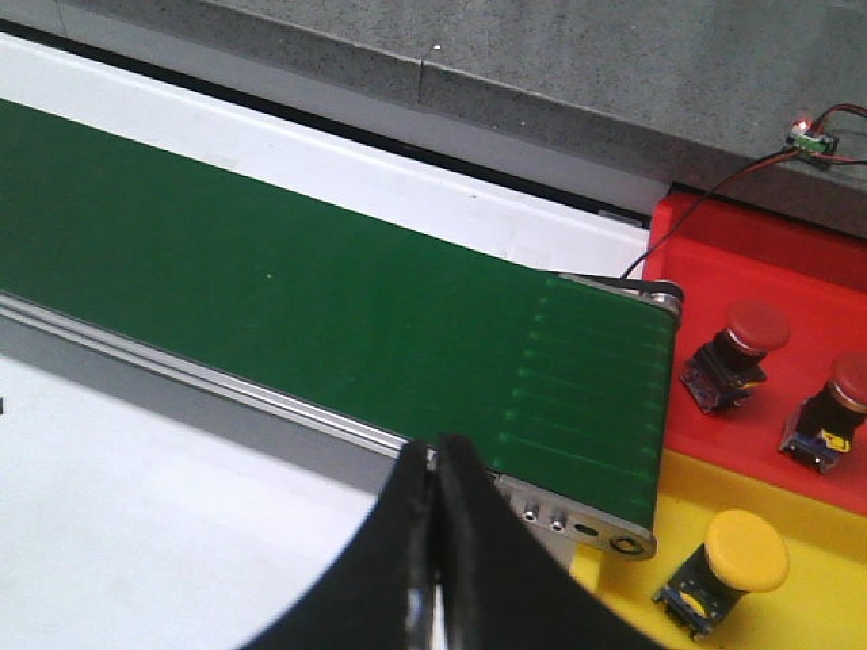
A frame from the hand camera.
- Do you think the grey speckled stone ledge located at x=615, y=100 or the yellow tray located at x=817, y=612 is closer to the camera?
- the yellow tray
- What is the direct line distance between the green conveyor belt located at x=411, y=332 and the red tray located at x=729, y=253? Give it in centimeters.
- 32.0 cm
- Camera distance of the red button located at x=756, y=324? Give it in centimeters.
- 40.3 cm
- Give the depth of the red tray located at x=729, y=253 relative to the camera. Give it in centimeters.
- 55.9 cm
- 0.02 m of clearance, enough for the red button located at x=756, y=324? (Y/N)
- N
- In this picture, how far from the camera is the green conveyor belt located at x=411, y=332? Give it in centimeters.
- 38.2 cm
